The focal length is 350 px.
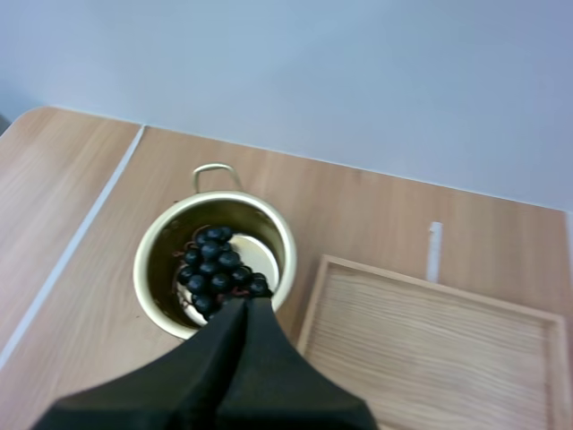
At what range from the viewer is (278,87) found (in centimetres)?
40.6

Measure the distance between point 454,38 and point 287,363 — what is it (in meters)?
0.337

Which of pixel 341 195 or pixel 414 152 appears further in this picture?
pixel 341 195

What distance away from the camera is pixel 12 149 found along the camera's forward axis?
54.6 centimetres

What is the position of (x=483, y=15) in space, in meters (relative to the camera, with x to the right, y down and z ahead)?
(0.161, -0.168, 0.287)

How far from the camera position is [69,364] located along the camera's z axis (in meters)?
0.381

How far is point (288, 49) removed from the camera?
36.0 centimetres

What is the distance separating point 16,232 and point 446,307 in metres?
0.558

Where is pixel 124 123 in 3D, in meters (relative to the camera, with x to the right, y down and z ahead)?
(-0.268, -0.155, 0.565)

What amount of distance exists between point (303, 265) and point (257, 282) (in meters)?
0.085

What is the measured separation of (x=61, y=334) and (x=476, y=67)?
0.524 metres

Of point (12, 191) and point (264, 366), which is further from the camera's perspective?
point (12, 191)

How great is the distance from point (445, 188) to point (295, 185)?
0.208 m

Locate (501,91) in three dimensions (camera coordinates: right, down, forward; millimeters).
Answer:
(210, -124, 341)

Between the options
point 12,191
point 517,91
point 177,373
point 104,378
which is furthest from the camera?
point 12,191

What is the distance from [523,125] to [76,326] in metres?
0.546

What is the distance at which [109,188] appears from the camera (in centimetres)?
50.1

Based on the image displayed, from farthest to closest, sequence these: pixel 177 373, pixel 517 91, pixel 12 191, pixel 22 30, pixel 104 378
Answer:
pixel 12 191 > pixel 22 30 > pixel 104 378 > pixel 517 91 > pixel 177 373

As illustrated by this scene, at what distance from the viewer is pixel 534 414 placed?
0.334 metres

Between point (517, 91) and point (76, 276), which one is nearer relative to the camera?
point (517, 91)

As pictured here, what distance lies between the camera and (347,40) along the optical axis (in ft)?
1.100

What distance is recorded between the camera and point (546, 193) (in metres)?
0.443

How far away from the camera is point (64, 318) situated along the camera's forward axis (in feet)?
1.336
